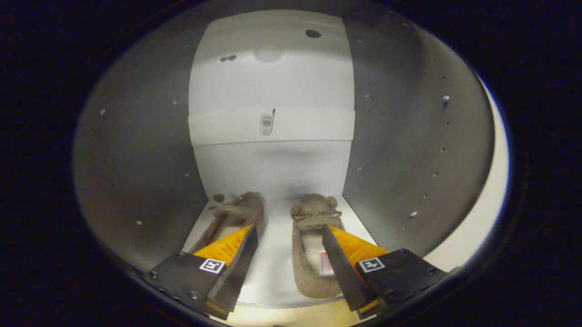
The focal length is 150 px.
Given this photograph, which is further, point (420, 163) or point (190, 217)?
point (190, 217)

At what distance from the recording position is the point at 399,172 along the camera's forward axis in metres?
0.165

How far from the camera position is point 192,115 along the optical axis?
0.768ft

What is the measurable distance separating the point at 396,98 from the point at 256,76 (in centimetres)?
24.6

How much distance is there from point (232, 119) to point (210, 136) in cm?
5.9

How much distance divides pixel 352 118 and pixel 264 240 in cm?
31.5

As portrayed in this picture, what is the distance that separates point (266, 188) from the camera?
332mm

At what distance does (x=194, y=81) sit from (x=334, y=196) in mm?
455

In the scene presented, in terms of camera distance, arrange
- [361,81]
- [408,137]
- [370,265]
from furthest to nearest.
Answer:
1. [361,81]
2. [408,137]
3. [370,265]

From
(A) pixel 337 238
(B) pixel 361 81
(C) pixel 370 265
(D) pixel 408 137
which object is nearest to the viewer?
(C) pixel 370 265

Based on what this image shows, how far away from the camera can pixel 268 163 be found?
0.993 ft

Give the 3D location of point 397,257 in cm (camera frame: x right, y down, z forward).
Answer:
(6.5, 6.4, 6.0)

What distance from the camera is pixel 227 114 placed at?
0.248m

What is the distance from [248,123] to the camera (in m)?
0.262

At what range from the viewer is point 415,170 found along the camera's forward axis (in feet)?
0.439

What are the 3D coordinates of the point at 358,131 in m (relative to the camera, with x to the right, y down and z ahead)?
(0.126, -0.088, 0.270)

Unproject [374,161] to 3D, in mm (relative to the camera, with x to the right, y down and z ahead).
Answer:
(134, -15, 224)

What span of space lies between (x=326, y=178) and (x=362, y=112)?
0.598 feet

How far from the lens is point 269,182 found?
1.066ft

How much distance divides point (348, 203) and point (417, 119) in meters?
0.258

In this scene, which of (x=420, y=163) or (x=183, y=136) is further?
(x=183, y=136)

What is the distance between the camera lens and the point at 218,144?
10.68 inches
